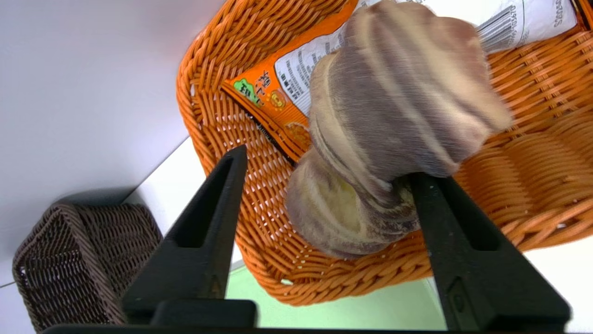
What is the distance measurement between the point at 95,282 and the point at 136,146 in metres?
0.156

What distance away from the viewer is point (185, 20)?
206 mm

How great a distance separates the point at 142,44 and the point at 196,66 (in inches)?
1.48

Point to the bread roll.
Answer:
(398, 106)

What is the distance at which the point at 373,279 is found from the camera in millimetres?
165

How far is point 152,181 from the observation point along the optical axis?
43.6 centimetres

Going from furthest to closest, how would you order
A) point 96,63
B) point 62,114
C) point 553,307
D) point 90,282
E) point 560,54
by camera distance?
point 90,282, point 62,114, point 96,63, point 560,54, point 553,307

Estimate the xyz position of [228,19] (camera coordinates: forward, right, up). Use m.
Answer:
(0.201, -0.047, 0.100)

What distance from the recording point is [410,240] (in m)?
0.161

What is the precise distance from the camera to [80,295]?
1.740 feet

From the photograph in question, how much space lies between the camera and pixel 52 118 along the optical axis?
0.233 meters

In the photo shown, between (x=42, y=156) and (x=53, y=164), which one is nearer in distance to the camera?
(x=42, y=156)

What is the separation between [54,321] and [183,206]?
0.336 meters

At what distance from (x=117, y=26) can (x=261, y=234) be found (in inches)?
6.58

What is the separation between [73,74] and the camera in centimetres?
20.4

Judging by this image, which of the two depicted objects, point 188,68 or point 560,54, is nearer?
point 560,54

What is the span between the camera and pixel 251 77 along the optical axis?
0.201 m

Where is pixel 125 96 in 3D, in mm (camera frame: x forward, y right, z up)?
(250, -145, 61)
